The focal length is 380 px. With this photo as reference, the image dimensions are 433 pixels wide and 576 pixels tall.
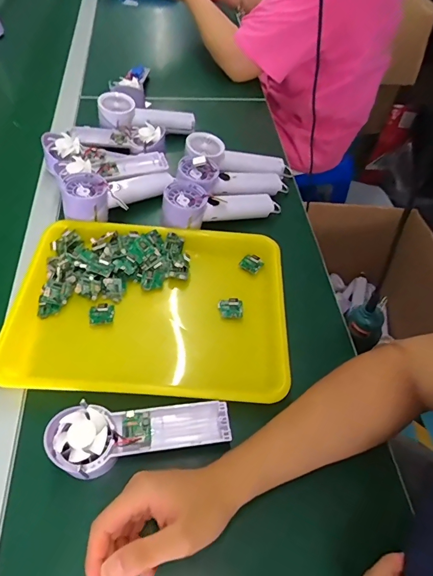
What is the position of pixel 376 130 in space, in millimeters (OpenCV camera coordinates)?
(636, -630, 1530)

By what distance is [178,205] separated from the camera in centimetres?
54.6

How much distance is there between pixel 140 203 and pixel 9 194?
0.511 meters

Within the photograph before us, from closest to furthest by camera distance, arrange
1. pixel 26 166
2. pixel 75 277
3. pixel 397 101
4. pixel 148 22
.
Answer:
pixel 75 277 → pixel 26 166 → pixel 148 22 → pixel 397 101

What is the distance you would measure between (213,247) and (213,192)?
97 millimetres

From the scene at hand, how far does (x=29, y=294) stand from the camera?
19.55 inches

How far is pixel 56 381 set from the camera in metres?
0.426

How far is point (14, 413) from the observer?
40.9 centimetres

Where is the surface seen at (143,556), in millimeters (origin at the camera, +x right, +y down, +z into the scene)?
(-54, 200, 285)

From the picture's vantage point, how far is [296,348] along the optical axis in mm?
680

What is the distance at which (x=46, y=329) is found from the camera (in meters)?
0.473

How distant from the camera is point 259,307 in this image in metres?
0.516

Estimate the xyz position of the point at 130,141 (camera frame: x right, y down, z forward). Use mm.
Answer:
(-147, -252, 661)

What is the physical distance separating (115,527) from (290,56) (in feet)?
2.934

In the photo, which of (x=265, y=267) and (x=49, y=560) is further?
(x=265, y=267)

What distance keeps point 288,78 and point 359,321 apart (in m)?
0.662

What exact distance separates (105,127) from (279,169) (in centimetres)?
31.6

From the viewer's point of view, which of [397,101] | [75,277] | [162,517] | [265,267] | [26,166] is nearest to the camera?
[162,517]

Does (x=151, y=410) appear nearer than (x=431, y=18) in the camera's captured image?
Yes

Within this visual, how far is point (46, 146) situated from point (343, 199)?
4.299ft

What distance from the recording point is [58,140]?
62.3 cm

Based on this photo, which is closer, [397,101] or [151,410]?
[151,410]

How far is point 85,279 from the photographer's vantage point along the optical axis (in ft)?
1.610
